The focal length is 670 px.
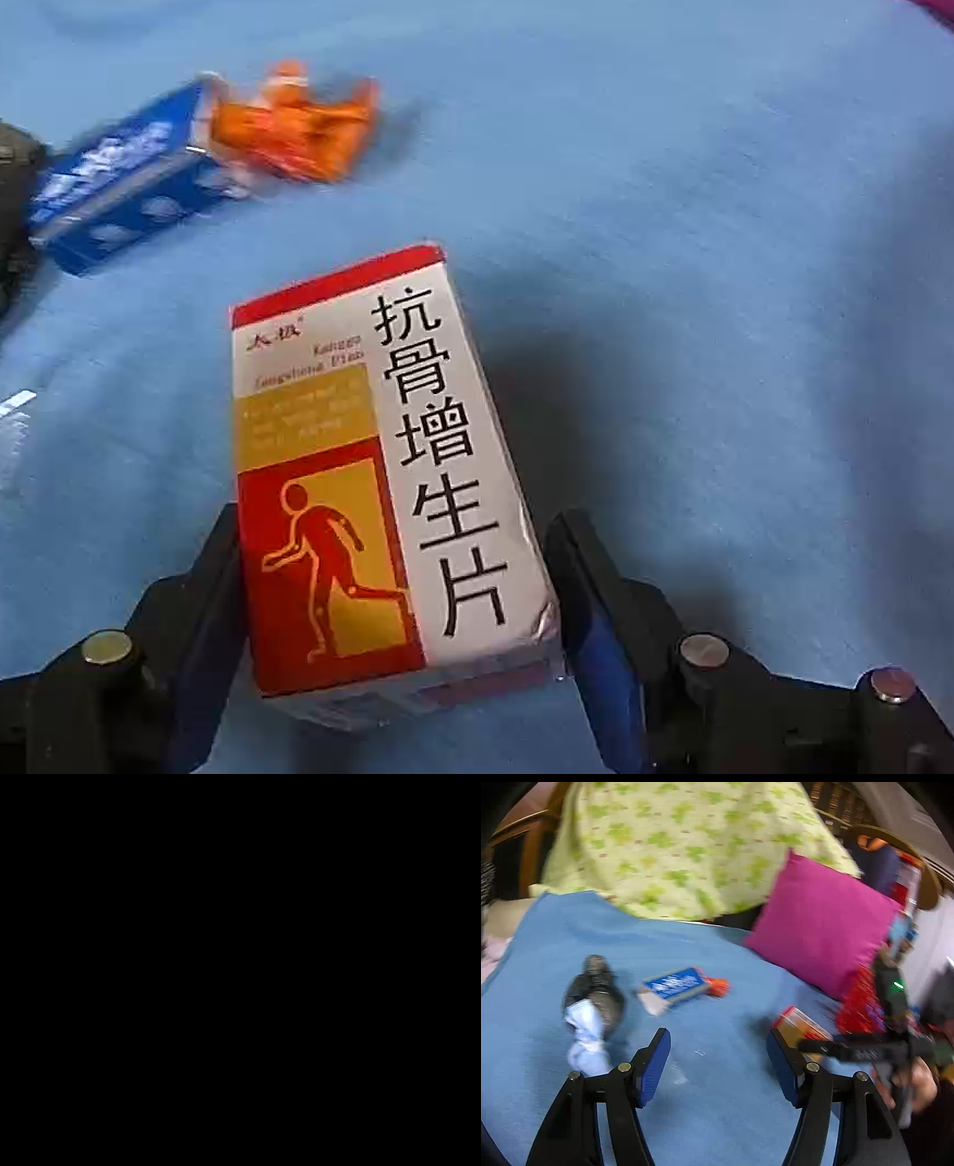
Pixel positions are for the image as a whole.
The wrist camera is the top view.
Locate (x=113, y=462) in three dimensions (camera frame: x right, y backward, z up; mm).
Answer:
(-111, -185, -25)

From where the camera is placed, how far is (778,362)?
6.20 inches

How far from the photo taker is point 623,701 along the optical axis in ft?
0.251

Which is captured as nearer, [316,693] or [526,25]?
[316,693]

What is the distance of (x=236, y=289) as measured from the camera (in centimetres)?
21.0

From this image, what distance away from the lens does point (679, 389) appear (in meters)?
0.159

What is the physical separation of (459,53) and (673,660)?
245 millimetres

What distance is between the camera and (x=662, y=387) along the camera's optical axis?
0.527ft

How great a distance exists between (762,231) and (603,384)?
0.068 metres

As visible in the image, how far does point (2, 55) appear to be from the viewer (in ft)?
1.338

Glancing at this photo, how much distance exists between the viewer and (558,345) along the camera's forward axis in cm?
17.1

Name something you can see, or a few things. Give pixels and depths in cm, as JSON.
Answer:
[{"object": "blue blanket", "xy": [659, 142], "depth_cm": 19.9}, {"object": "red-and-white medicine box", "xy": [388, 468], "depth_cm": 10.3}, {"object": "blue carton", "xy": [131, 191], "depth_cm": 20.6}, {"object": "orange wrapper", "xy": [300, 125], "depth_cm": 21.1}]

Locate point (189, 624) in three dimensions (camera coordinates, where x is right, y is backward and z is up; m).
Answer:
(-0.038, -0.081, -0.033)

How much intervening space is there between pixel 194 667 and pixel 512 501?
0.050m

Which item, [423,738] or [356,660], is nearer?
[356,660]

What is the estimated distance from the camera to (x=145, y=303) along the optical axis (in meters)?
0.218

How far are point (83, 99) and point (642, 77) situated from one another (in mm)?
339
